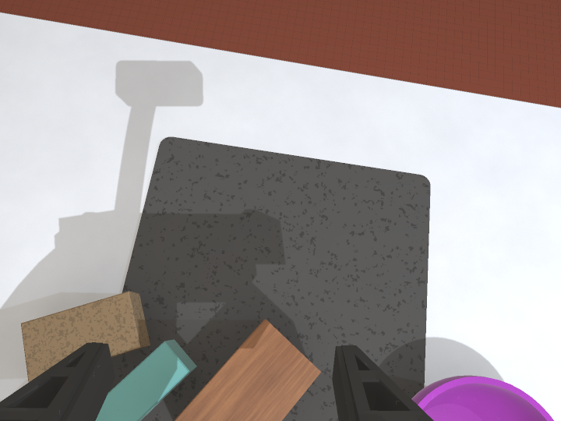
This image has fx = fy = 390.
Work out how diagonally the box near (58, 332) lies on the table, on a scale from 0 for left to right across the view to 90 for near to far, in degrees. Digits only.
17
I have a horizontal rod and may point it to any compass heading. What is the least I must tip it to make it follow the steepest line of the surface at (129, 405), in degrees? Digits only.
0
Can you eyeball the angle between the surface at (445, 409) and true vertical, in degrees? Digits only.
90
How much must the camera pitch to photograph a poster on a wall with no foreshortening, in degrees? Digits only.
73
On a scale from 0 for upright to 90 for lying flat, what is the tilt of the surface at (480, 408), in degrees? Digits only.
45
